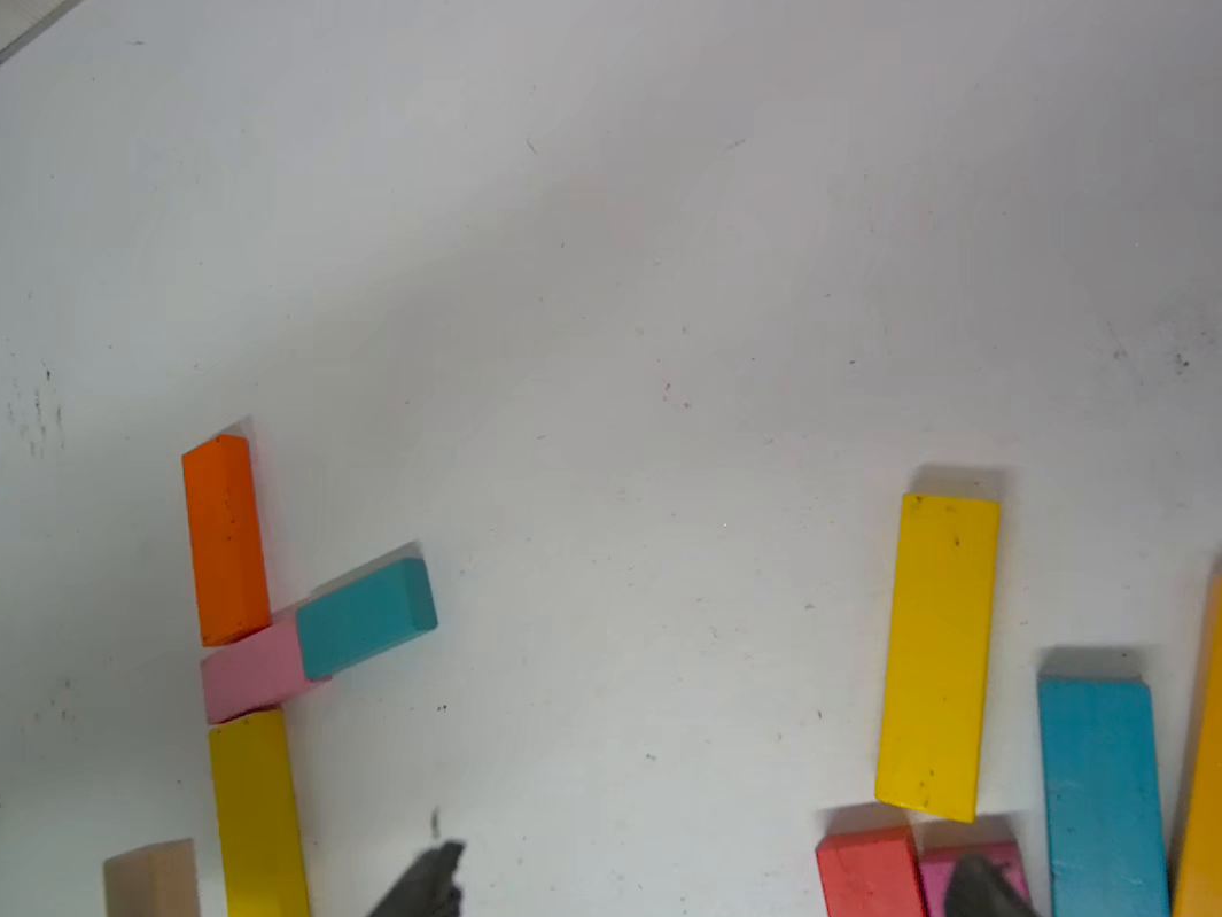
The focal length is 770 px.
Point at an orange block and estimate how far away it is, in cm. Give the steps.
Position in the image: (217, 466)
Opposite edges: (213, 440), (237, 639)
Size in pixels = sqrt((237 - 213)**2 + (639 - 440)**2) = 200 px
Physical size ~ 8.9 cm
Distance = focal length * physical size / size in pixels = 770 * 8.9 / 200 = 34.3 cm
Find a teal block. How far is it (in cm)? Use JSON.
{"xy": [363, 619], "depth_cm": 31.7}
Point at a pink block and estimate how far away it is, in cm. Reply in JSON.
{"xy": [256, 671], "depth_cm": 33.3}
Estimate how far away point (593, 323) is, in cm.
31.4
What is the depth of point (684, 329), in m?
0.30
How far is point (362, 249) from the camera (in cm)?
36.5
